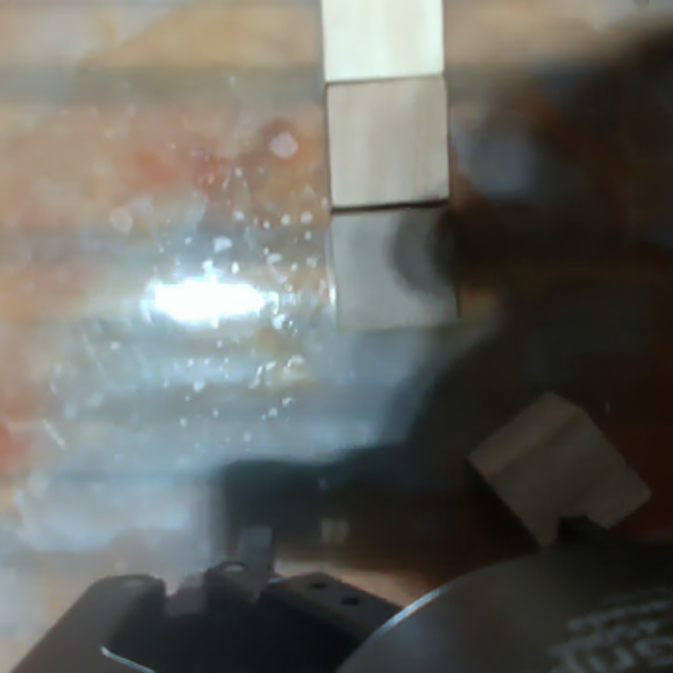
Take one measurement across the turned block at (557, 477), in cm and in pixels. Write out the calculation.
Physical size: about 3.0 cm
Opposite edges: (514, 515), (605, 437)
Size in the image = sqrt((605 - 514)^2 + (515 - 437)^2) = 120 px
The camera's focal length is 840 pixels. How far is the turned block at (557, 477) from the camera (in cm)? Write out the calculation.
Distance = focal length * physical size / size in the image = 840 * 3.0 / 120 = 21.0 cm
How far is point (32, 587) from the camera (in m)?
0.250
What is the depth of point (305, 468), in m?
0.245
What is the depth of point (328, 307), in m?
0.241
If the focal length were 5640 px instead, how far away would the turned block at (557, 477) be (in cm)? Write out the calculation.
Distance = focal length * physical size / size in the image = 5640 * 3.0 / 120 = 141.0 cm
